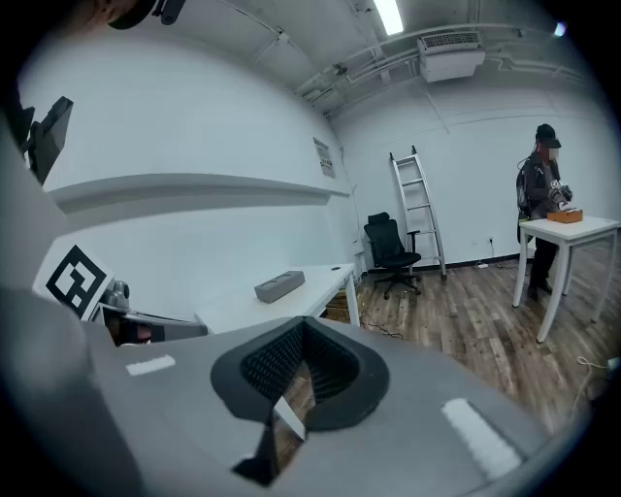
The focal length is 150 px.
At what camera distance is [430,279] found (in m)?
1.768

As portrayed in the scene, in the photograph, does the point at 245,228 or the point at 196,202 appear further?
the point at 245,228

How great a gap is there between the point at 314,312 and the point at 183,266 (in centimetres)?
75.4

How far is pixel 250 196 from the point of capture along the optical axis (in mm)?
1109

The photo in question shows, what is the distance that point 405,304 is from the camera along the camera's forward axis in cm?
146.9

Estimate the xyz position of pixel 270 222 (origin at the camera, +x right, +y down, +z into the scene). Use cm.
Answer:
(-32.5, -19.1, 123.2)

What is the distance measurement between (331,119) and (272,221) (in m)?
2.701

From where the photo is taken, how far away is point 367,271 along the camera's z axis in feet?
8.594

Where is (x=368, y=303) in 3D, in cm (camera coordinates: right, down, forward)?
(77.3, 75.2, 173.4)

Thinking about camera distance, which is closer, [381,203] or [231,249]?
[231,249]

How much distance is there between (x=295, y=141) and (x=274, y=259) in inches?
50.98

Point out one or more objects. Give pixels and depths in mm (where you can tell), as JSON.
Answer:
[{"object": "person", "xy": [543, 195]}, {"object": "box", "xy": [279, 286], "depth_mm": 686}]

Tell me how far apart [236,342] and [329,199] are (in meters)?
2.132

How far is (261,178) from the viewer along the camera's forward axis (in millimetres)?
1009

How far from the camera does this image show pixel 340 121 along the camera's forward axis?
233.0 centimetres

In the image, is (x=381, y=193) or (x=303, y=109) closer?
(x=303, y=109)

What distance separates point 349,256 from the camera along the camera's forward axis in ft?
7.332

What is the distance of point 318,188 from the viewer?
1.680 metres
